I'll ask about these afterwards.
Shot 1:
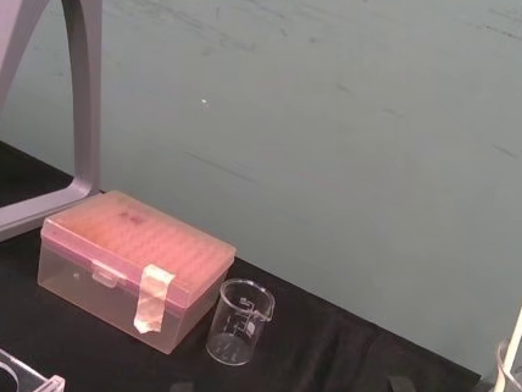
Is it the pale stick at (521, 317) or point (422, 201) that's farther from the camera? Point (422, 201) is the farther one.
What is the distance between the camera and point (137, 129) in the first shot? Looks like 79.2 cm.
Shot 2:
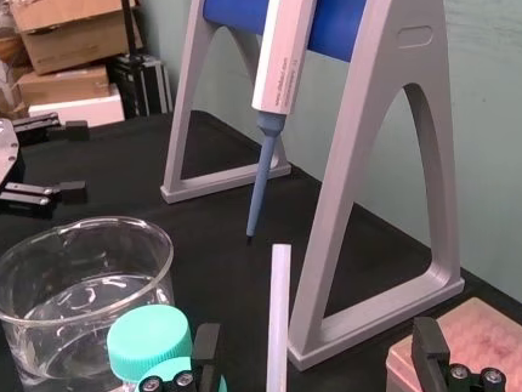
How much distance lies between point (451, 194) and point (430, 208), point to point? Just about 2.3 cm.
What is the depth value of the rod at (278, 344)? Maybe 16.7 cm.
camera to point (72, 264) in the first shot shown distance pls About 32.2 cm from the camera.
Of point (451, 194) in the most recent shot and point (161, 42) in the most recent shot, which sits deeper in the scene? Probably point (161, 42) in the most recent shot.
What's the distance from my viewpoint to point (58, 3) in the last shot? Somewhere near 164.1 cm.
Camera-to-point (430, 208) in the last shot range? The depth is 36.5 cm.
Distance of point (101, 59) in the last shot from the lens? I'd estimate 185.5 cm.
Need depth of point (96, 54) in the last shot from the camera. Roughly 179.9 cm.
